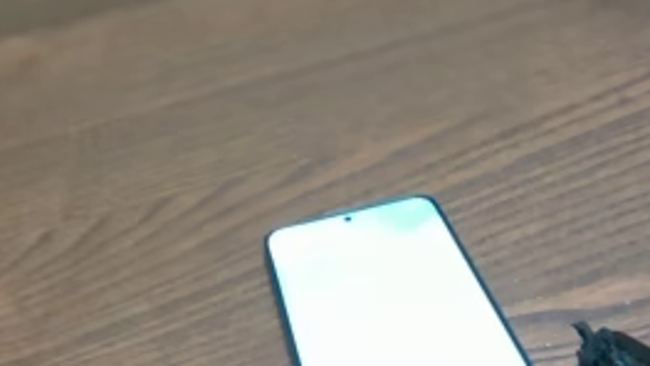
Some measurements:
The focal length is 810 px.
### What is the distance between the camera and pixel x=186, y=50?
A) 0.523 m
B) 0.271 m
A

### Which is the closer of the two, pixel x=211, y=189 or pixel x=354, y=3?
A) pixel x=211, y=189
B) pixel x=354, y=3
A

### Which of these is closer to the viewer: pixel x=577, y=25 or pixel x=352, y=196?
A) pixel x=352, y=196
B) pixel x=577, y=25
A

